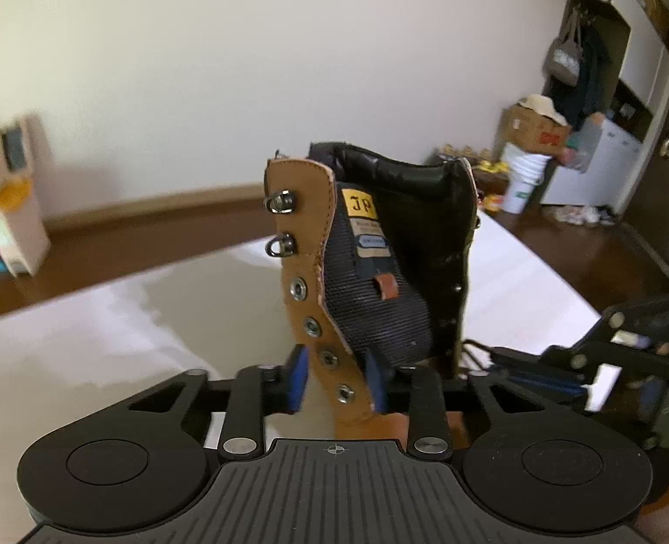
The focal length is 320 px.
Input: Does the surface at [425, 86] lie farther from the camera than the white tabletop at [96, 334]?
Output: yes
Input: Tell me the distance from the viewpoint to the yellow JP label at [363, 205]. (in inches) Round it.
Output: I'd say 8 inches.
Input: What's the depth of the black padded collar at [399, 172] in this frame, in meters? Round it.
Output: 0.21 meters, roughly.
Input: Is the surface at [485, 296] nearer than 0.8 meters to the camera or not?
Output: yes
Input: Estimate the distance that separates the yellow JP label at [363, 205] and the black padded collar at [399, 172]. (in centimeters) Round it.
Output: That's roughly 4 centimeters.
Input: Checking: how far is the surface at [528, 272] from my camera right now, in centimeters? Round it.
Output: Depth: 40 centimeters.
